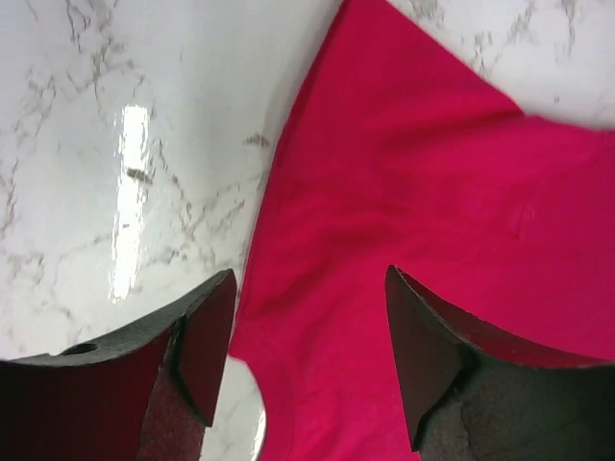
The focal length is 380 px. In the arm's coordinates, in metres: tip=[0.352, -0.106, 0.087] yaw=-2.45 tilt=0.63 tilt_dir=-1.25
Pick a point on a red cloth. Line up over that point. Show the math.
Red cloth: at (410, 167)
Going straight down, the gripper lands at: (276, 227)
Gap right in the picture: about 0.081 m
Gap up in the picture: about 0.032 m
Picture right, in the arm's axes = (cos(yaw), sin(yaw)) = (cos(-2.45), sin(-2.45)) = (-0.770, -0.638)
Picture up, in the arm's axes = (-sin(yaw), cos(yaw)) = (0.638, -0.770)
Move = gap right * picture right + gap up * picture up = 0.081 * (-0.770, -0.638) + 0.032 * (0.638, -0.770) = (-0.042, -0.076) m
New position = tip + move = (0.352, -0.106) + (-0.042, -0.076) = (0.310, -0.182) m
Distance to move = sqrt((-0.042)^2 + (-0.076)^2) = 0.087 m
Lined up already (within 0.02 m)? 0.087 >= 0.02, so no
